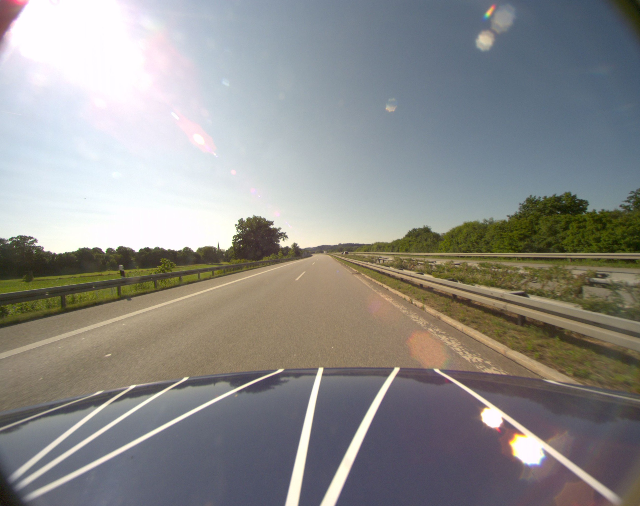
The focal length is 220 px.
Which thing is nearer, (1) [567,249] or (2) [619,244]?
(2) [619,244]

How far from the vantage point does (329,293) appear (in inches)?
360

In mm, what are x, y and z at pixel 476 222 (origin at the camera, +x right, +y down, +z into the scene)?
(19281, -4143, 27968)

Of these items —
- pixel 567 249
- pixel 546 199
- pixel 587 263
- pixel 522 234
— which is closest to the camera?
pixel 587 263

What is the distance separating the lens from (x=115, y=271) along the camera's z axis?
8978mm

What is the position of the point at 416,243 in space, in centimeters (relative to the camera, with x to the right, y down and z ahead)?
(1939, -244, 4593)

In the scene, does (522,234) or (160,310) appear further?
(522,234)

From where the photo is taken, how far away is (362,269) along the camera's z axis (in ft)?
57.4

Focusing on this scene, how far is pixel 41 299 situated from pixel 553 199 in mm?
47953

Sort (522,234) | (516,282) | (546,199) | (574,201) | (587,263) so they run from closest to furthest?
(516,282) → (587,263) → (522,234) → (574,201) → (546,199)

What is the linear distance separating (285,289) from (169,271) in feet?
63.6

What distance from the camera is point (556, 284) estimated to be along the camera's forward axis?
13.4 ft

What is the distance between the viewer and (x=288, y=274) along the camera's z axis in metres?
17.6

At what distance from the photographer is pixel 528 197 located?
34414mm

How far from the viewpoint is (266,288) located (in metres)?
10.9

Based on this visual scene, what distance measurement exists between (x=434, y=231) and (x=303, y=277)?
2661 inches

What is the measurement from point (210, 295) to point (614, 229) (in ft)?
81.4

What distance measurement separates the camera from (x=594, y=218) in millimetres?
15657

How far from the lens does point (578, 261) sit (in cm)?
1631

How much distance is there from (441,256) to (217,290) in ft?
94.3

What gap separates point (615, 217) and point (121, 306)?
30.3 meters

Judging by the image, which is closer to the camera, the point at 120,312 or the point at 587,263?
the point at 120,312

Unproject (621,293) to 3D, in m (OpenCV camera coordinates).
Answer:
(4.43, 0.56, 3.32)
